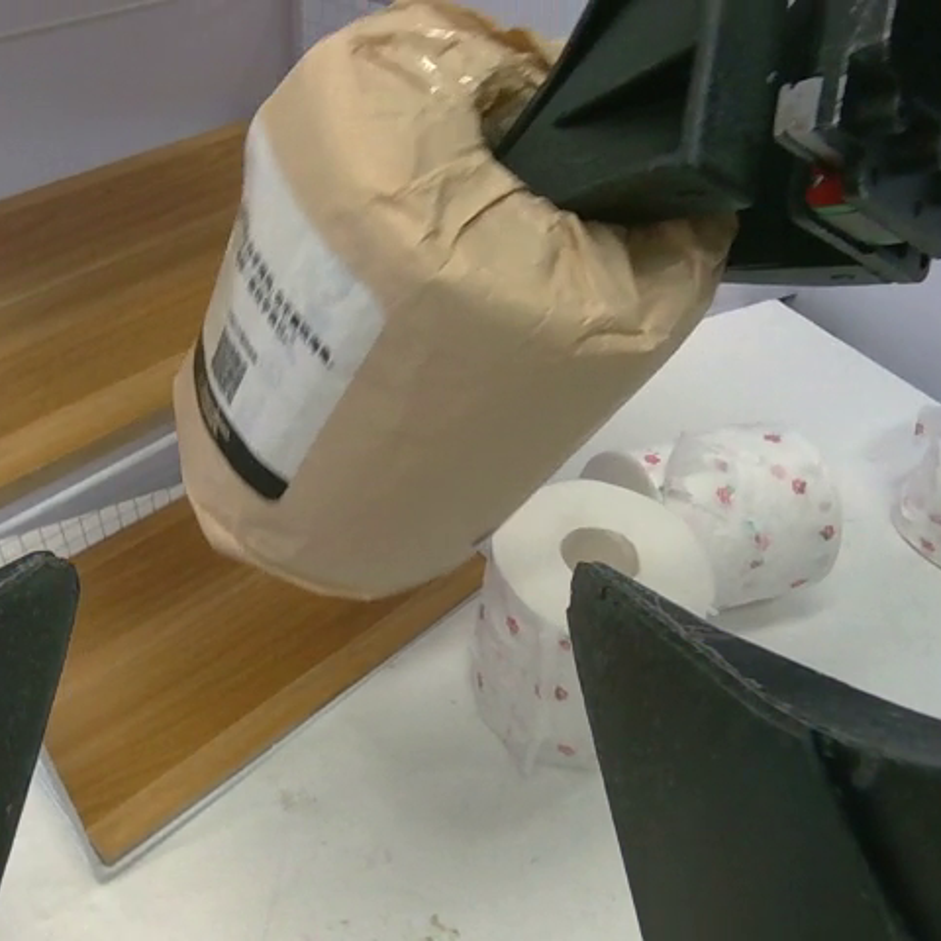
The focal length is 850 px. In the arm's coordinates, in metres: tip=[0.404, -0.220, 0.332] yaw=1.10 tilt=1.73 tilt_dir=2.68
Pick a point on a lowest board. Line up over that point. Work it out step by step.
Lowest board: at (206, 687)
Going straight down, the gripper lands: below the image
Offset right in the image ≈ -0.072 m
Offset up in the image ≈ 0.185 m
Image right, in the arm's axes = (cos(yaw), sin(yaw)) = (cos(1.10), sin(1.10)) = (0.454, 0.891)
Image up, in the arm's axes = (-sin(yaw), cos(yaw)) = (-0.891, 0.454)
Move = offset right × image right + offset up × image up = -0.072 × (0.454, 0.891) + 0.185 × (-0.891, 0.454) = (-0.198, 0.020) m
Goal = tip + move = (0.404, -0.220) + (-0.198, 0.020) = (0.206, -0.200) m
Length of the move = √((-0.198)² + 0.020²) = 0.199 m
Lined up to begin with (within 0.02 m)? 0.199 ≥ 0.02, so no
